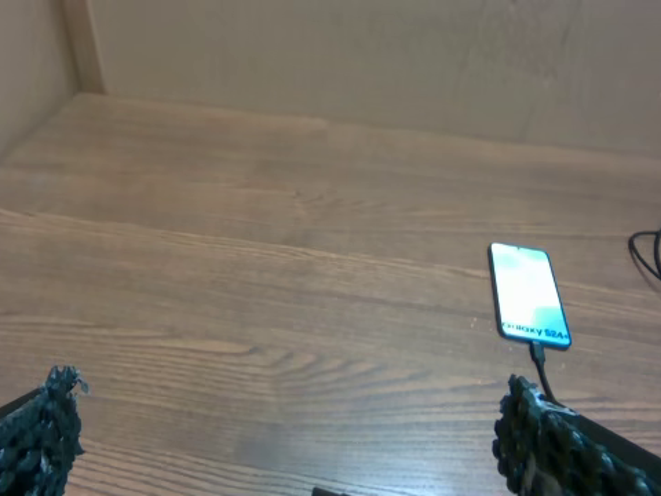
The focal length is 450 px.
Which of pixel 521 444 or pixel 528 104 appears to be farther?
pixel 528 104

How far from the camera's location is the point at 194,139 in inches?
29.94

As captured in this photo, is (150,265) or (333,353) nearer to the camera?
(333,353)

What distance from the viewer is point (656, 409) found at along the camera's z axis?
1.543 ft

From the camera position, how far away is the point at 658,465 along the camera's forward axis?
66 mm

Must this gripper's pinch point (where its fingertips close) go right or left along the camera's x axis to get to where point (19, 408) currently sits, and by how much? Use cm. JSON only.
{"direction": "left", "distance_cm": 4.6}

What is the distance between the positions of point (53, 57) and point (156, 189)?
1.285 feet

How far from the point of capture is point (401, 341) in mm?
494

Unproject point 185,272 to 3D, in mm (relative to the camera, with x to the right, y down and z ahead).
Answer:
(-177, 29, 531)

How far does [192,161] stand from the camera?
0.709 meters

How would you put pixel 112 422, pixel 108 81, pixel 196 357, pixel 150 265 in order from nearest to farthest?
pixel 112 422 → pixel 196 357 → pixel 150 265 → pixel 108 81

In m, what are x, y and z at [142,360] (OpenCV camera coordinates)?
(-0.190, 0.114, 0.437)

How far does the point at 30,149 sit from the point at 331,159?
0.493 metres

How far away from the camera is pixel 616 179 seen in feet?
2.627

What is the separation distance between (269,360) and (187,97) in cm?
60.8

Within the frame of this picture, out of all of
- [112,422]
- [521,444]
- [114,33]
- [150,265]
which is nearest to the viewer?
[521,444]

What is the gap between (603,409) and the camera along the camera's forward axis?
1.516ft

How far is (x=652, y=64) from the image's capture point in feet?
2.556

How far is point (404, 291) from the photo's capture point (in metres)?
0.549

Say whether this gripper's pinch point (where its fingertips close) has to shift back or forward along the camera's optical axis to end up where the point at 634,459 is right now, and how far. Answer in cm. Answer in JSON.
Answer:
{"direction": "back", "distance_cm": 2.8}

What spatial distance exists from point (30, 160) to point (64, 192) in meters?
0.114

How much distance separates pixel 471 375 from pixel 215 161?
1.617 feet

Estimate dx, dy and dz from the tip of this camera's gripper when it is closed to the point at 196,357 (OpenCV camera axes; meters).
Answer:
(-0.129, 0.078, 0.353)

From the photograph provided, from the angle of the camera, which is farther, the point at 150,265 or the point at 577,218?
the point at 577,218

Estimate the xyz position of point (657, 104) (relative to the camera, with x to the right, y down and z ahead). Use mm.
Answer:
(568, -251, 822)

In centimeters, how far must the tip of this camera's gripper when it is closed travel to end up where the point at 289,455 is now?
32.9

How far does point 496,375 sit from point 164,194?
0.491 m
